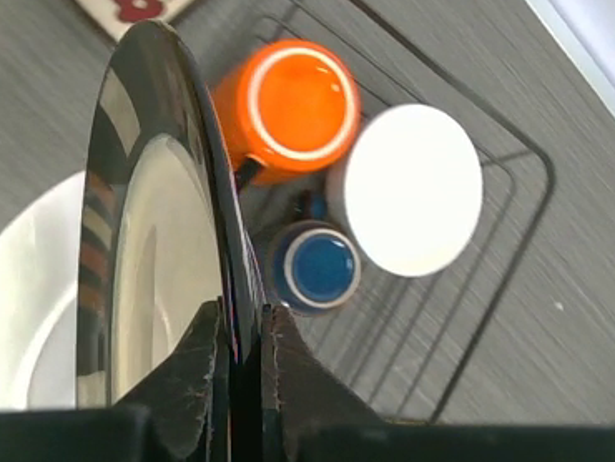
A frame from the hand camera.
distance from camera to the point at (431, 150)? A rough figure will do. 18in
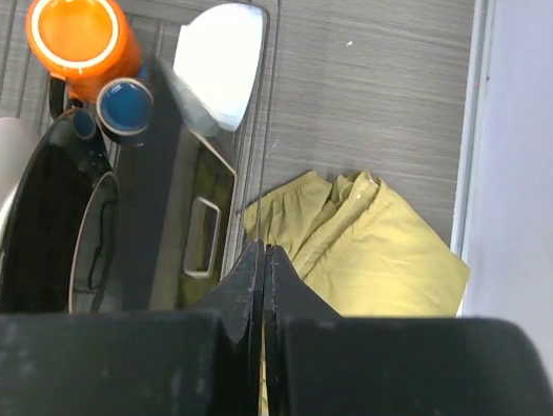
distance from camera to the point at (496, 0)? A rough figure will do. 21in
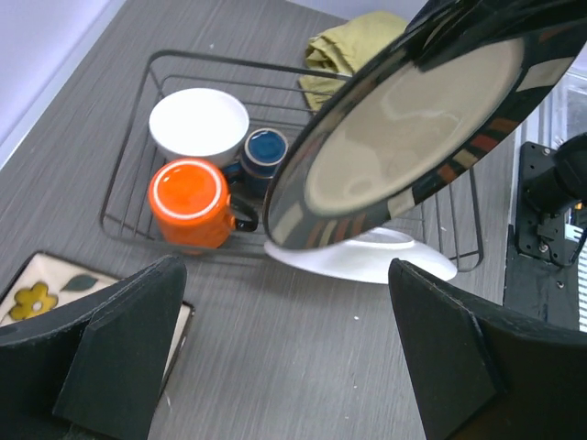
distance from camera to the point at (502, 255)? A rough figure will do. 20in
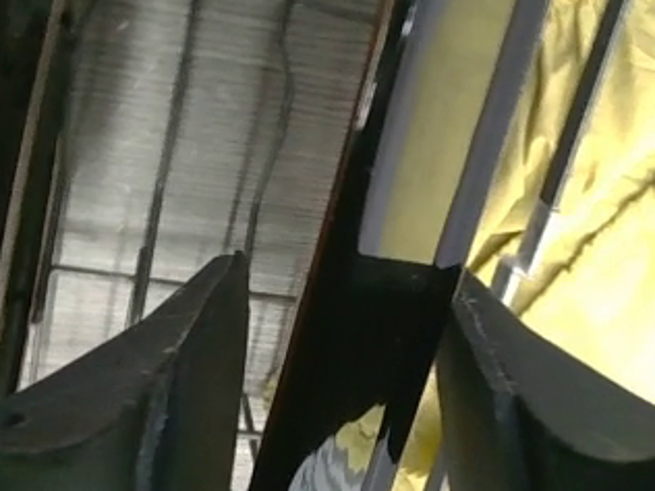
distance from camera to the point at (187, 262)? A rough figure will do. 12in
